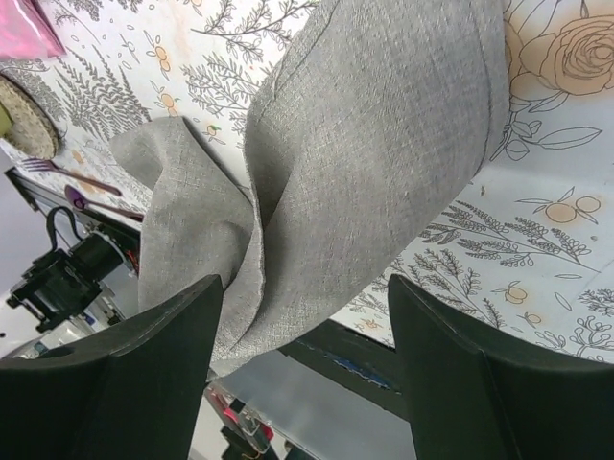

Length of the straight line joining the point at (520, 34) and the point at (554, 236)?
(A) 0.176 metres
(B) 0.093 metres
(B) 0.093 metres
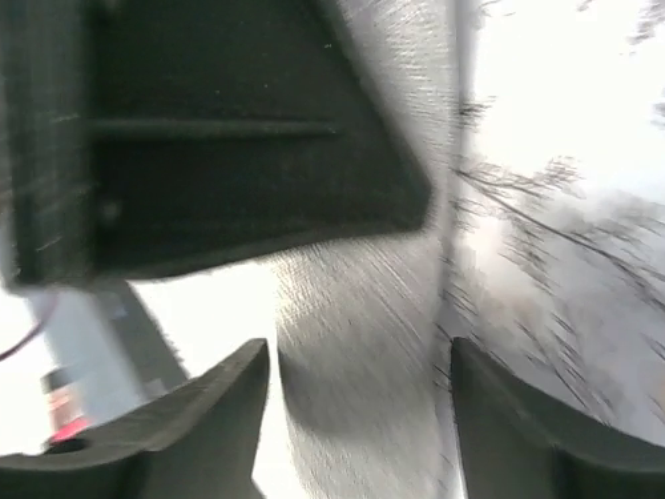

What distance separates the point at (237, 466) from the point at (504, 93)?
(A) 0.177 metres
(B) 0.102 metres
(B) 0.102 metres
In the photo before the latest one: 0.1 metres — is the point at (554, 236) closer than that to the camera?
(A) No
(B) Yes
(A) No
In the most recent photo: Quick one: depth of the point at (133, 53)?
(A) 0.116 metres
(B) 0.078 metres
(B) 0.078 metres
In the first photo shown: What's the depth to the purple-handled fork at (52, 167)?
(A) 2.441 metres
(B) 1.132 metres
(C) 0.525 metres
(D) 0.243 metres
(C) 0.525 metres
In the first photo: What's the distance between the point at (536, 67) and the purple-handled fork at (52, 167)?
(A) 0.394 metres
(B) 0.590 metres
(B) 0.590 metres
